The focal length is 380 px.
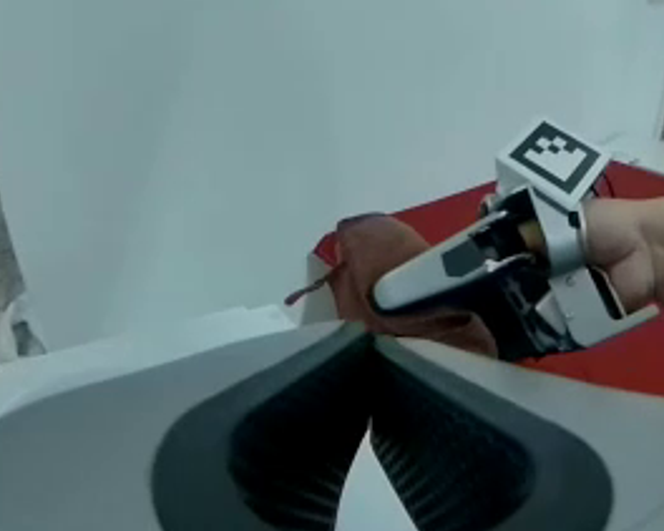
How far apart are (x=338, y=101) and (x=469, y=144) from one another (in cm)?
36.1

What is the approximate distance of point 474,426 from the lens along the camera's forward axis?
0.075m

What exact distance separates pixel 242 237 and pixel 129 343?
0.894 feet

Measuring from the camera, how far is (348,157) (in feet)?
1.788

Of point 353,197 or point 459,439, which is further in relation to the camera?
point 353,197

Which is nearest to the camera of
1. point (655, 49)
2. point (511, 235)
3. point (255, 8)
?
point (511, 235)

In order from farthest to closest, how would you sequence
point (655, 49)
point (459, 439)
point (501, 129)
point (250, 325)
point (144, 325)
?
point (655, 49), point (501, 129), point (144, 325), point (250, 325), point (459, 439)

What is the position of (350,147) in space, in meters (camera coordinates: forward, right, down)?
(0.539, 0.027, -0.173)

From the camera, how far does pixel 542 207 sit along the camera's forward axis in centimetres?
21.7

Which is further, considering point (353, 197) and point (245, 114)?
point (353, 197)

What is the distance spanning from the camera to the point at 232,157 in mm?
438

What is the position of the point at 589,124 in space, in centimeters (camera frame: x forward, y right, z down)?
(112.4, 93.7, -46.5)

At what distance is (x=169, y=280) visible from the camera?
47.1cm

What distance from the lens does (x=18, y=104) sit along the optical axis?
0.912 feet

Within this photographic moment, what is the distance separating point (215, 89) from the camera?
15.00 inches

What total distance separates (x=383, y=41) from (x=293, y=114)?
7.10 inches

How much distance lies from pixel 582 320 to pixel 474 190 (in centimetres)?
61.9

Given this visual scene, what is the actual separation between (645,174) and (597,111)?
36.2 cm

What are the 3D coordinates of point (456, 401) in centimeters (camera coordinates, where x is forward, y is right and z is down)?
(8.0, 2.6, 3.0)

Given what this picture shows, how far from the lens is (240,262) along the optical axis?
523 millimetres

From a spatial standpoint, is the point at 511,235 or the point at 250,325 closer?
the point at 511,235

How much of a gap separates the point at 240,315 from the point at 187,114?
0.229 meters

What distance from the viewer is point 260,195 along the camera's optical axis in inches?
19.21
